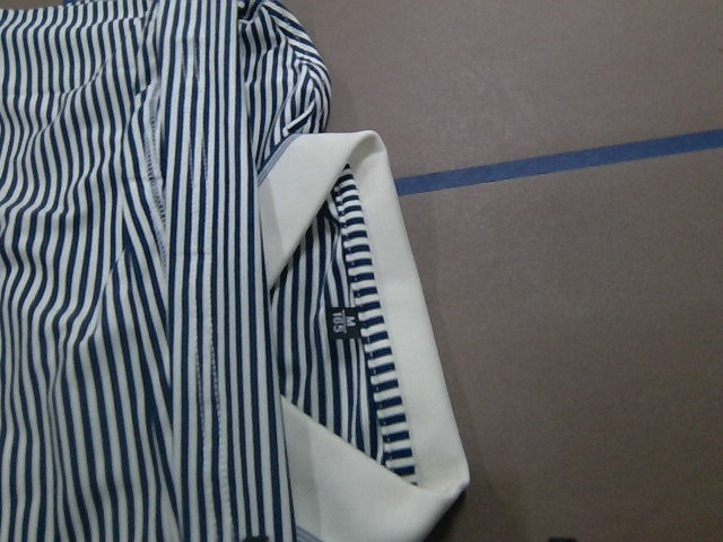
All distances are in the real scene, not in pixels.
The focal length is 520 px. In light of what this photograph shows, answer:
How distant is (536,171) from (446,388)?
115mm

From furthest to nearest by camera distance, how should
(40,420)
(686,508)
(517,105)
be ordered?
1. (517,105)
2. (40,420)
3. (686,508)

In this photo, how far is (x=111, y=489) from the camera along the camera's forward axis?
0.200 metres

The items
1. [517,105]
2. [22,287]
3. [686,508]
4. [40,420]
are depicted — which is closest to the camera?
[686,508]

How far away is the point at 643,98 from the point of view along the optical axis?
0.263 meters

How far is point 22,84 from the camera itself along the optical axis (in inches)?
11.60

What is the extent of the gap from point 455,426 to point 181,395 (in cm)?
10.8

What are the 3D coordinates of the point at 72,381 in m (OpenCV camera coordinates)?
(-0.119, 0.046, 0.213)

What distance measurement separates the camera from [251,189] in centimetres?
23.9

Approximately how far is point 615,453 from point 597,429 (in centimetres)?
1.0

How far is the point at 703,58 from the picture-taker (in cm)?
26.9

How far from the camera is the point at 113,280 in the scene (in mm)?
231

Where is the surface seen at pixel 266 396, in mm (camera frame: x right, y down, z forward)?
(-38, 50, 204)

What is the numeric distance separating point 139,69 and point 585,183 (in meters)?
0.238

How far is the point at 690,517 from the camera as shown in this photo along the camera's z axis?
0.620ft

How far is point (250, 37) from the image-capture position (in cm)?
28.2

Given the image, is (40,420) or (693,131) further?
(693,131)

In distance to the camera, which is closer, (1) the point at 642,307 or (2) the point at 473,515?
(2) the point at 473,515

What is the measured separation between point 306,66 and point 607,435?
222 millimetres

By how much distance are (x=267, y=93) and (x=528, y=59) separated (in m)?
0.140

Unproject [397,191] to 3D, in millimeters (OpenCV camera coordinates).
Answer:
(17, -38, 256)

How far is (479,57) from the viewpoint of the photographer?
284mm

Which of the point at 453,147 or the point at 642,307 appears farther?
the point at 453,147
